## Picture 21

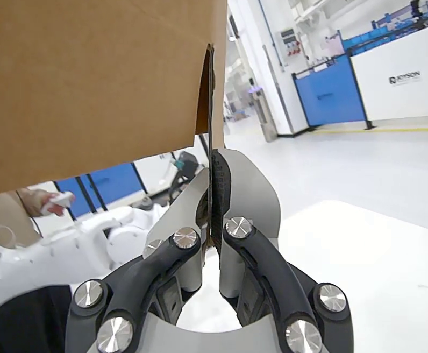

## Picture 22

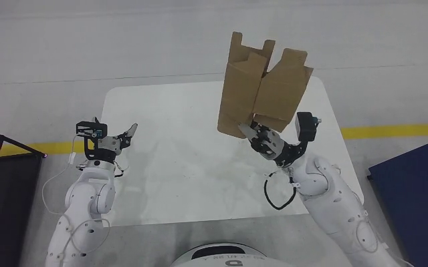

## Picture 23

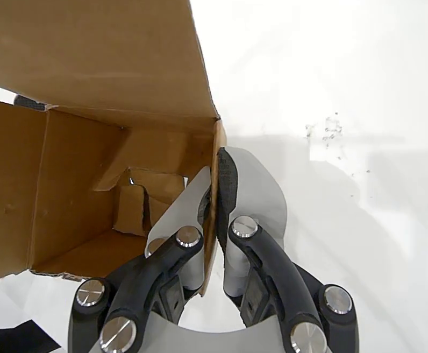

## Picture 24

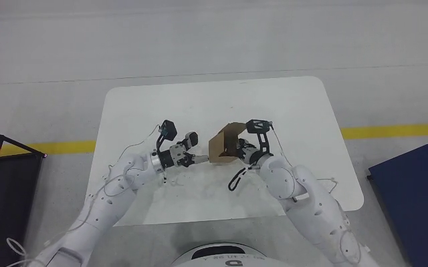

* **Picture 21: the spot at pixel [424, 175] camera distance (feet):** 6.1
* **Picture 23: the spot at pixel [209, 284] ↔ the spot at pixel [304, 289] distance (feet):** 0.5
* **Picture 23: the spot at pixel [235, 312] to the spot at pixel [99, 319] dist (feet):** 0.5
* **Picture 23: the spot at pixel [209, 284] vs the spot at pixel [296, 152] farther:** spot at pixel [209, 284]
